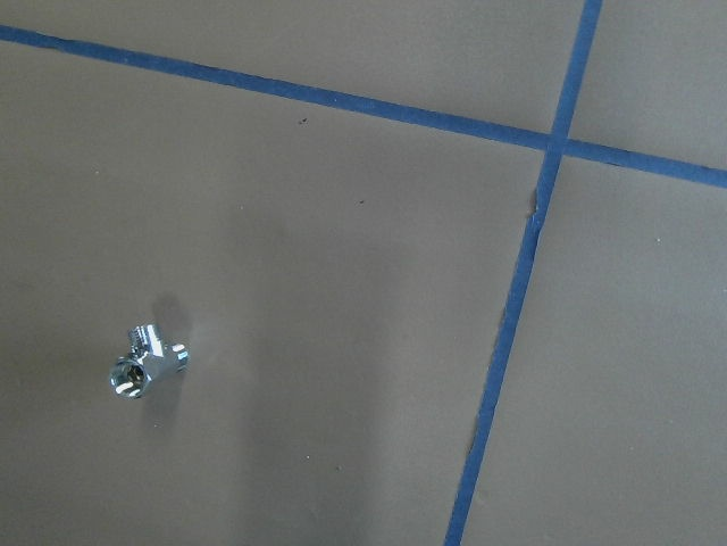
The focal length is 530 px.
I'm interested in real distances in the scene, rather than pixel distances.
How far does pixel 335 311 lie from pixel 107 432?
188mm

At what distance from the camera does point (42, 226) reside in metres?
0.37

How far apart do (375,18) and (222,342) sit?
23.4 centimetres

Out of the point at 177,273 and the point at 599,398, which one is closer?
the point at 599,398

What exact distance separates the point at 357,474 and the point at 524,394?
0.401 feet

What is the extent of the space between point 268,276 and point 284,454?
121 mm

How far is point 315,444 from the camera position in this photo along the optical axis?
354mm

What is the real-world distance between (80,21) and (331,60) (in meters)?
0.18

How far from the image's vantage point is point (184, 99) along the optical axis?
1.149 feet

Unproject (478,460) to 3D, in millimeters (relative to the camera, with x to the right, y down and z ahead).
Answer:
(74, 122, 340)

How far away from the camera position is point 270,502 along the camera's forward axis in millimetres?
360

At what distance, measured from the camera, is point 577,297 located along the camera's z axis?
1.071 ft

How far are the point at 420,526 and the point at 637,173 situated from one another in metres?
0.26

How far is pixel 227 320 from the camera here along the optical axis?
35.6cm

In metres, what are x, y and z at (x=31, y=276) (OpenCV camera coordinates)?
(-0.237, 0.004, 0.372)

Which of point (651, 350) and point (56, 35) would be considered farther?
point (56, 35)

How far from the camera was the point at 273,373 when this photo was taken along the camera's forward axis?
354 mm

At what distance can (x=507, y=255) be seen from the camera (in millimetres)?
330

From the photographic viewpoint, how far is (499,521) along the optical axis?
34.1 centimetres

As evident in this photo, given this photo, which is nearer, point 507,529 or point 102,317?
point 507,529

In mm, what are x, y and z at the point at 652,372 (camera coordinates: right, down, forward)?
(177, 62, 324)
